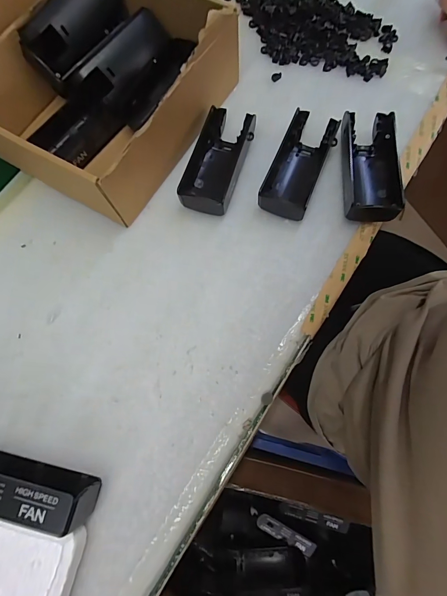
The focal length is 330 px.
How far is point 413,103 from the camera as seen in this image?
330 millimetres

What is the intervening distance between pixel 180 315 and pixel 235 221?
102 mm

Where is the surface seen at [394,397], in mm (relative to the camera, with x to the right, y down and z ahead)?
(155, 91, 292)

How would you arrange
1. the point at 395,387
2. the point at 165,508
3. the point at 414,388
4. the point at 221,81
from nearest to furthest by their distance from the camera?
the point at 165,508, the point at 414,388, the point at 395,387, the point at 221,81

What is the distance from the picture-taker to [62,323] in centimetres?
29.3

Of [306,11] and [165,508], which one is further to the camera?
[306,11]

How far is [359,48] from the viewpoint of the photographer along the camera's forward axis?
0.35m

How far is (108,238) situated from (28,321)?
10.1 centimetres

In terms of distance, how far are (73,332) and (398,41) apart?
1.468ft

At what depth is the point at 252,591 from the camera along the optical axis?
47.6 centimetres

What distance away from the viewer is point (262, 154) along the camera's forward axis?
0.33 metres

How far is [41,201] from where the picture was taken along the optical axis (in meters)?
0.33

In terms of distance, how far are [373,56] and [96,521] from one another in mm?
502

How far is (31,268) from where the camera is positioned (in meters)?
0.31

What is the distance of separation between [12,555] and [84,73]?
0.40 metres

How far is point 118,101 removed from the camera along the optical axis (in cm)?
33.7

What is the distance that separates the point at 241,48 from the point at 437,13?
8.45 inches

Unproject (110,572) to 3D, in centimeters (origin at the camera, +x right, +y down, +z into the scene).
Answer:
(-7.9, 19.3, 23.4)

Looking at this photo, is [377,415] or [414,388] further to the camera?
[377,415]

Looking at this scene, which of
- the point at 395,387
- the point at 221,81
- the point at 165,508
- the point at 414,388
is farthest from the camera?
the point at 221,81

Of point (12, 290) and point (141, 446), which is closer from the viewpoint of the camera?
point (141, 446)

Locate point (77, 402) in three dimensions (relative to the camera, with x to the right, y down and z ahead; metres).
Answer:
(-0.118, 0.086, 0.272)

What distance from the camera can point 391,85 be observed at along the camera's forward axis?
1.114ft
